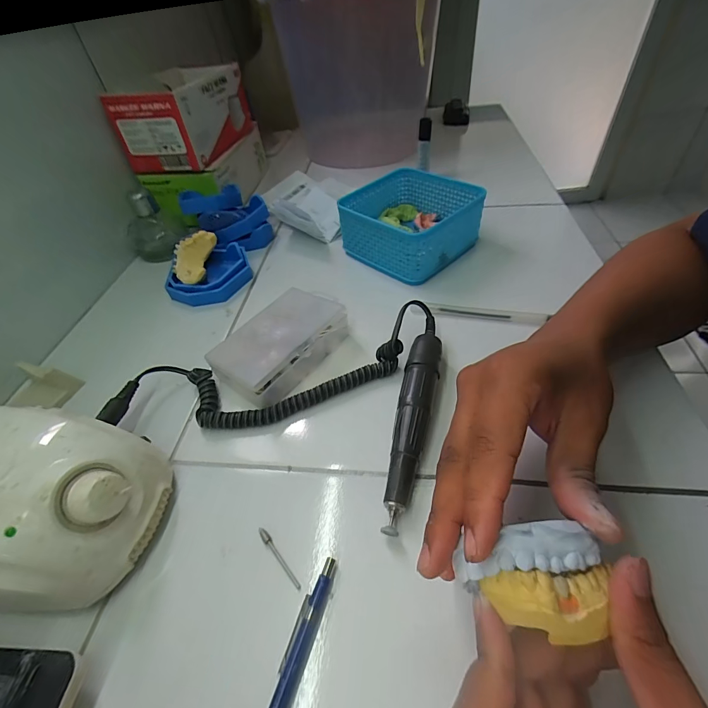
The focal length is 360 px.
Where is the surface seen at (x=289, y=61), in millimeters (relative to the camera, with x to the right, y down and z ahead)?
(-113, -510, 634)

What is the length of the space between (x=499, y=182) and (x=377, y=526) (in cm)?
93.7

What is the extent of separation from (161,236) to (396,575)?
476mm

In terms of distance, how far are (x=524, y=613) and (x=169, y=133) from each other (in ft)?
1.828

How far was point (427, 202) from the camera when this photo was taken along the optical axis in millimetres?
478

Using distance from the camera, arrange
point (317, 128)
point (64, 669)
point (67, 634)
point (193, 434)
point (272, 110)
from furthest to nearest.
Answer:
point (272, 110)
point (317, 128)
point (193, 434)
point (67, 634)
point (64, 669)

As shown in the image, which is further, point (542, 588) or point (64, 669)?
point (64, 669)

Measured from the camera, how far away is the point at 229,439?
11.52 inches

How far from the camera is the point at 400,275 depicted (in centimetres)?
40.6

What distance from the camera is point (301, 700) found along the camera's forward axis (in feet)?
0.612

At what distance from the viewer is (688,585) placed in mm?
209

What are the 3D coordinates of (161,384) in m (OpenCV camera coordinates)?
(-0.181, 0.028, 0.341)

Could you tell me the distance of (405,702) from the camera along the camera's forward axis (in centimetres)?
18.4

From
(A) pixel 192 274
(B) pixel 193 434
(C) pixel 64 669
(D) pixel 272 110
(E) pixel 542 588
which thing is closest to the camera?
(E) pixel 542 588

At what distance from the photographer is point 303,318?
34.1 cm

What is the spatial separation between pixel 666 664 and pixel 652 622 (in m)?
0.012

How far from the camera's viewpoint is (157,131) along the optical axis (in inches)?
17.31

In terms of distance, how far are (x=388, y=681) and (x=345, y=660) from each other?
0.024 meters

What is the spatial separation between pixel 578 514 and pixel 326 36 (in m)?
0.643

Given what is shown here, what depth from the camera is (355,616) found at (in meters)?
0.207

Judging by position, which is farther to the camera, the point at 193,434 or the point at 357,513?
the point at 193,434

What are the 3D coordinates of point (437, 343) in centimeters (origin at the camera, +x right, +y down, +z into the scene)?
(7.1, -0.9, 30.7)

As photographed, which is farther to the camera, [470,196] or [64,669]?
[470,196]
